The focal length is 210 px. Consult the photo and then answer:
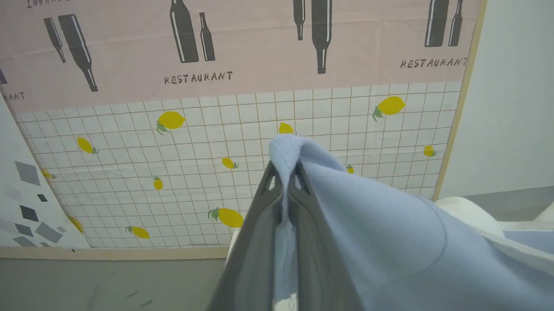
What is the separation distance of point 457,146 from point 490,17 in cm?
41.2

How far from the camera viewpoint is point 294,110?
1.820ft

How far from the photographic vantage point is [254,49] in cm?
49.3

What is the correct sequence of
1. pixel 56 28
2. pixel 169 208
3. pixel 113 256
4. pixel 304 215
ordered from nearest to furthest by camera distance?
pixel 304 215, pixel 56 28, pixel 169 208, pixel 113 256

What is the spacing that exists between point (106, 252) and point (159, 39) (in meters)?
0.804

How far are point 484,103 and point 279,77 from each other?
27.87 inches

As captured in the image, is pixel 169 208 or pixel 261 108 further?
pixel 169 208

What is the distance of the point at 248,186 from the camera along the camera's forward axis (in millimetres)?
649

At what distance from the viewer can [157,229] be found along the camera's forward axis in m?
0.718

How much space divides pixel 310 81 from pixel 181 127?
1.182 feet

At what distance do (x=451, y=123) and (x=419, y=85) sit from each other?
0.157 metres

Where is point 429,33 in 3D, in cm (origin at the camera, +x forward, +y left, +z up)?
(48.7, -36.4, 27.3)

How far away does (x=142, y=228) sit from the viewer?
716mm

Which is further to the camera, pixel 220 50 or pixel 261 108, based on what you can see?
pixel 261 108

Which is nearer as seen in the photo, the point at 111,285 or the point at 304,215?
the point at 304,215

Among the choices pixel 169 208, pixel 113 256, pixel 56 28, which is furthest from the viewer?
pixel 113 256

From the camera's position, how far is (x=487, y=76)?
640 millimetres

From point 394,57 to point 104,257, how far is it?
1.179 metres

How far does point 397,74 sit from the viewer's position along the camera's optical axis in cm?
52.2

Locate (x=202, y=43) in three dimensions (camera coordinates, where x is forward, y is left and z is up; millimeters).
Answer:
(486, 173, 244)

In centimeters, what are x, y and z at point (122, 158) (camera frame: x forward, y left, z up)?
(60.1, 45.0, -3.0)

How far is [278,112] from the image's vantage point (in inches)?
21.88

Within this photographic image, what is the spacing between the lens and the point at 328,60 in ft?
1.663
